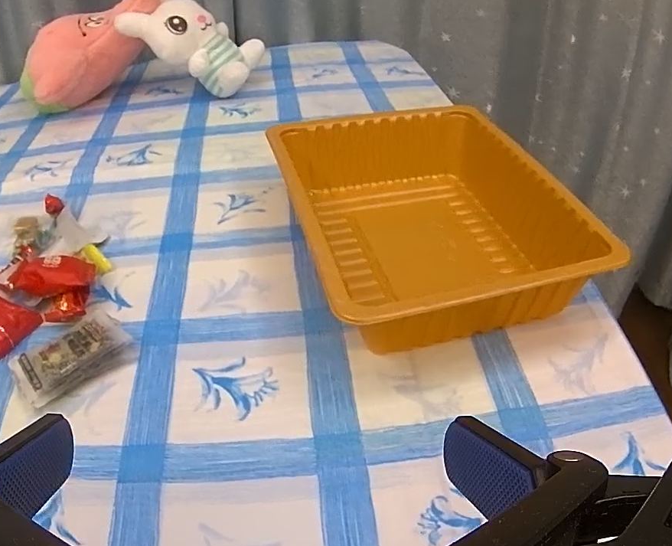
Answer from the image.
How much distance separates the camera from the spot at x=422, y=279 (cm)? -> Its depth is about 45cm.
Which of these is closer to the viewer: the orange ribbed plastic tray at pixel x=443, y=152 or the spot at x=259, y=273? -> The spot at x=259, y=273 is closer to the camera.
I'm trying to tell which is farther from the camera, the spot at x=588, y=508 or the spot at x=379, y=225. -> The spot at x=379, y=225 lies farther out.
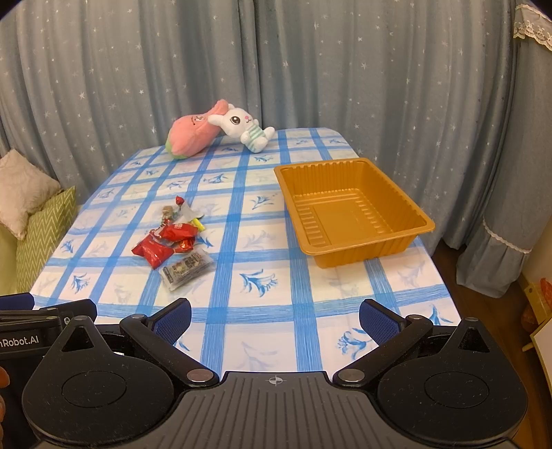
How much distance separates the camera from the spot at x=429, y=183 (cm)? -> Its depth is about 109cm.
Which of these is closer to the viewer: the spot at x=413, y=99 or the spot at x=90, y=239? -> The spot at x=90, y=239 is closer to the camera.
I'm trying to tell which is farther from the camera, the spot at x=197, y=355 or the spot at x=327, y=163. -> The spot at x=327, y=163 lies farther out.
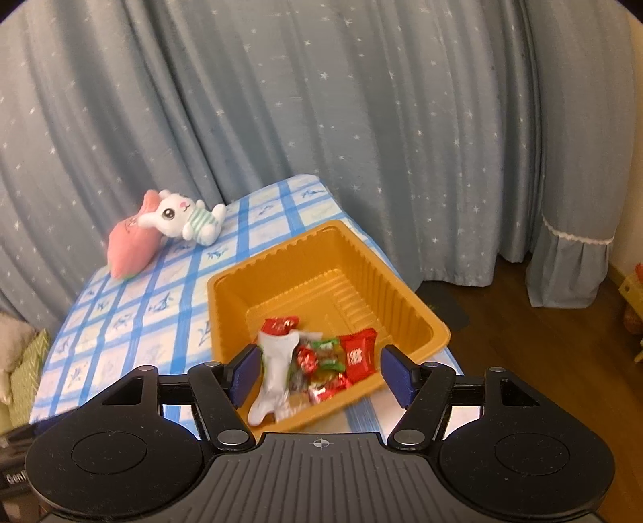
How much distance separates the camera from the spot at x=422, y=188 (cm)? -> Its depth is about 105cm.
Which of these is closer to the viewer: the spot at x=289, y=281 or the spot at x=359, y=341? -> The spot at x=359, y=341 is closer to the camera.
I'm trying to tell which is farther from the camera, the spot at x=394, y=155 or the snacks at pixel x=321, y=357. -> The spot at x=394, y=155 lies farther out.
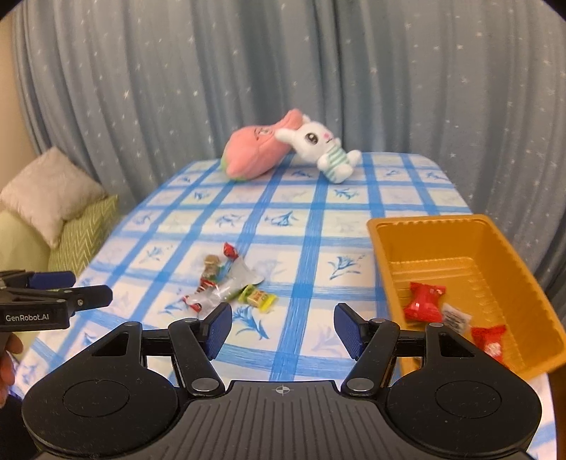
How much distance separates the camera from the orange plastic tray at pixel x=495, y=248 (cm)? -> Its depth is about 29cm.
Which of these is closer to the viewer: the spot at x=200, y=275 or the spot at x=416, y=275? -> The spot at x=416, y=275 is closer to the camera.
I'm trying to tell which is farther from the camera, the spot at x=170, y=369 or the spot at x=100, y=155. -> The spot at x=100, y=155 lies farther out.
